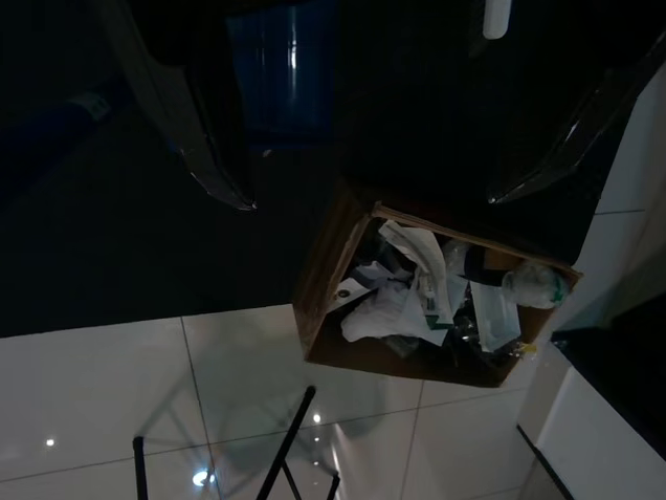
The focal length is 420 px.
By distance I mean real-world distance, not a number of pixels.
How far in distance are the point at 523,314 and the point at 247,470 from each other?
75.4 cm

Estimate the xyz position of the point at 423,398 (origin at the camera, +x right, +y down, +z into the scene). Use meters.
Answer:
(0.226, 0.372, 1.026)

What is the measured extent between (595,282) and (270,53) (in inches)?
34.36

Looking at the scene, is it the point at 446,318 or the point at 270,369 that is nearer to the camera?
the point at 446,318

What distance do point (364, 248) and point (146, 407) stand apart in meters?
0.58

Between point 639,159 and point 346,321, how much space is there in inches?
26.59

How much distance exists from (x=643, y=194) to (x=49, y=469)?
1.40 meters

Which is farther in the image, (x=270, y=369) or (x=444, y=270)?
(x=270, y=369)

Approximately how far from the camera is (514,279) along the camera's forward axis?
693mm

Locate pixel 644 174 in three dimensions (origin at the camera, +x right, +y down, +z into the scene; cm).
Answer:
(64.0, -15.5, 84.8)

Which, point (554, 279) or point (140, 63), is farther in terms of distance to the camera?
point (554, 279)

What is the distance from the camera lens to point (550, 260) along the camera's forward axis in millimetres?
675

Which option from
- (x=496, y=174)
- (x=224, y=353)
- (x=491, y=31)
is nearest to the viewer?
(x=496, y=174)

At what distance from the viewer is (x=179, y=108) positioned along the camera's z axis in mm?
72

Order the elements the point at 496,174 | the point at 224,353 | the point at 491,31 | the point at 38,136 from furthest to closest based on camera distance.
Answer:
1. the point at 224,353
2. the point at 491,31
3. the point at 38,136
4. the point at 496,174

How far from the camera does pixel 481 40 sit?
63.1cm

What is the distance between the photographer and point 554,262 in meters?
0.68

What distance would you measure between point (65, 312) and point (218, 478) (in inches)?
22.66

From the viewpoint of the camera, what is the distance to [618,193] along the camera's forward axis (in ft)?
2.80

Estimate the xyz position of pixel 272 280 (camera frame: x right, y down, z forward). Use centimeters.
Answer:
(-11.1, 5.7, 76.7)

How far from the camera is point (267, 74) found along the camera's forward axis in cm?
59.4

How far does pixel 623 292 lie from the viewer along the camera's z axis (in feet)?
3.29

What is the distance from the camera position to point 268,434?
38.36 inches
